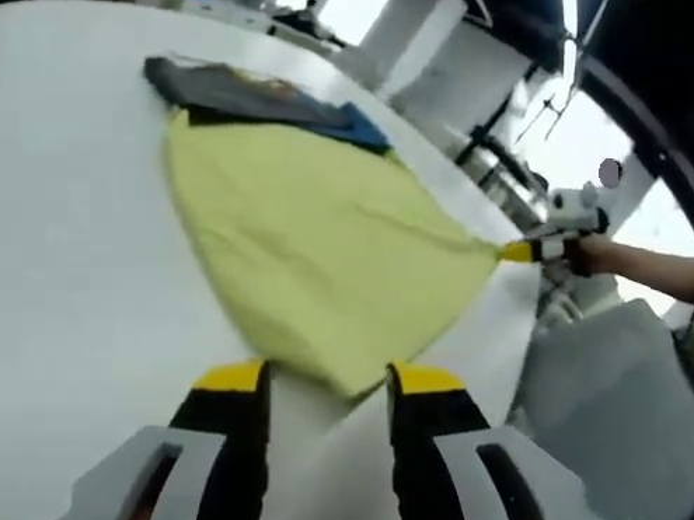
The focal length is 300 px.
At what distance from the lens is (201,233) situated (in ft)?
0.489

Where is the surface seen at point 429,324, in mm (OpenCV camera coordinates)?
(62, 49, 214)

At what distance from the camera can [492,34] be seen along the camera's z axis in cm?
342.7

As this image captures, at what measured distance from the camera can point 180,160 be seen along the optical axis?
17.3cm

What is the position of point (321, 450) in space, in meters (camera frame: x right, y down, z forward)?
(-0.009, 0.084, 0.111)

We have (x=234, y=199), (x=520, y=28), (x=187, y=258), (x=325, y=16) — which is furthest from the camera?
(x=325, y=16)

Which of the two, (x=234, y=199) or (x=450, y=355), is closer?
(x=234, y=199)

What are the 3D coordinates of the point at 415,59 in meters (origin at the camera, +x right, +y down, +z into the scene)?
(1.089, -2.952, 3.625)

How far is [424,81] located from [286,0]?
3.745m

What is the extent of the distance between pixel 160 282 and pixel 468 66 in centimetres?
533.9

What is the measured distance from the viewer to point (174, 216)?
0.147m

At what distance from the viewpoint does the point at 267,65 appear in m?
0.499

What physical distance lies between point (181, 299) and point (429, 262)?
22.2cm

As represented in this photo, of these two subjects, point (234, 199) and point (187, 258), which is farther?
point (234, 199)

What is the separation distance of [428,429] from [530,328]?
347mm

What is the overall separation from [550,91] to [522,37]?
0.959m

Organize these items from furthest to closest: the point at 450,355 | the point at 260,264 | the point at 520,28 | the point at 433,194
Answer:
the point at 520,28
the point at 433,194
the point at 450,355
the point at 260,264

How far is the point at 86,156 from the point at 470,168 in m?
2.328

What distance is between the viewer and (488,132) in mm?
914

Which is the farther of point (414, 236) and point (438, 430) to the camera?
point (414, 236)

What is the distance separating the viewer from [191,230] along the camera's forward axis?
5.86 inches

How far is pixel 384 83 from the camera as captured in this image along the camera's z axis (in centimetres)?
380.3

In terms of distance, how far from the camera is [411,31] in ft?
10.682
